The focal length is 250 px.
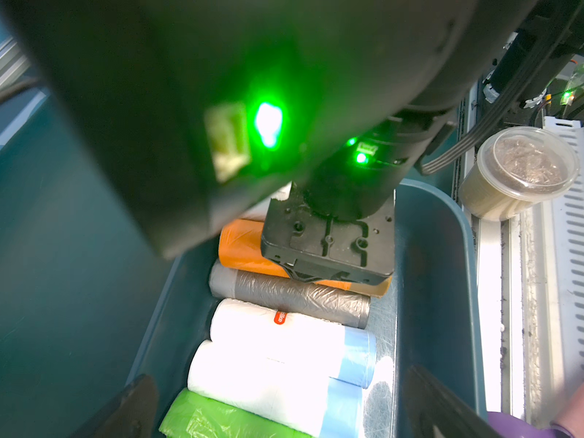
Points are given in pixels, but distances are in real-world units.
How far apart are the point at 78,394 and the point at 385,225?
1.089ft

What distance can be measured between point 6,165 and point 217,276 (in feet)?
1.42

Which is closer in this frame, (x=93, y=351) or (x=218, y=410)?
(x=218, y=410)

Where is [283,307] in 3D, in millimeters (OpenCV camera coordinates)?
(-8, 78, 227)

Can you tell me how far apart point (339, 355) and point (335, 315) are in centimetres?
3.1

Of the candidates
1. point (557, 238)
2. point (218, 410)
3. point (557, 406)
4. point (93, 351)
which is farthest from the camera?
point (557, 238)

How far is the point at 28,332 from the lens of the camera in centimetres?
25.6

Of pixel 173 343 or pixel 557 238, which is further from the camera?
pixel 557 238

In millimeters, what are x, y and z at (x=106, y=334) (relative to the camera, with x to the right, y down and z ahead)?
(-208, 121, 253)

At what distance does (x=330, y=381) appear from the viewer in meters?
0.20

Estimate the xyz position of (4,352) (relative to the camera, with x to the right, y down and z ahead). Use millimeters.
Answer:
(-329, 142, 247)

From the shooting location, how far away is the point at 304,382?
194 mm

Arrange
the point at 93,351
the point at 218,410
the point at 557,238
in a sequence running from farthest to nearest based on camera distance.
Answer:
1. the point at 557,238
2. the point at 93,351
3. the point at 218,410

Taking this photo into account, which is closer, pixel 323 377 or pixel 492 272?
pixel 323 377

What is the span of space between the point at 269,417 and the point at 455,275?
18.9 centimetres

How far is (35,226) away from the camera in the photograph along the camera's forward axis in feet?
1.04

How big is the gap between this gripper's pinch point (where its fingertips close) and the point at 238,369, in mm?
130

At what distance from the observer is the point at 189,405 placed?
0.624 feet

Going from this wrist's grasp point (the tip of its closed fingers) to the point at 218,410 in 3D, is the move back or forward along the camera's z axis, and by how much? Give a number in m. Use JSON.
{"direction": "forward", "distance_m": 0.097}

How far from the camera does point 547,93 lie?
0.36m

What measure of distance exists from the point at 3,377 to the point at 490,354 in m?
0.51

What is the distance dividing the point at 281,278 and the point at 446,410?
175 millimetres

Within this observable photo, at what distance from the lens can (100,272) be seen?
0.936 ft

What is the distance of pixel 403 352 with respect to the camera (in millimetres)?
240

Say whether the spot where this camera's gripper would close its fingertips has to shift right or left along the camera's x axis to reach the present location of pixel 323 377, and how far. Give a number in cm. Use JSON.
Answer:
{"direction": "right", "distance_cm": 3.2}

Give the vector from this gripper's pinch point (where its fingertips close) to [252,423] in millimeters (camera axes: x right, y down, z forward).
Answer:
(-25, 96, 92)

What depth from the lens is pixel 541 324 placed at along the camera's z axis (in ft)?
0.82
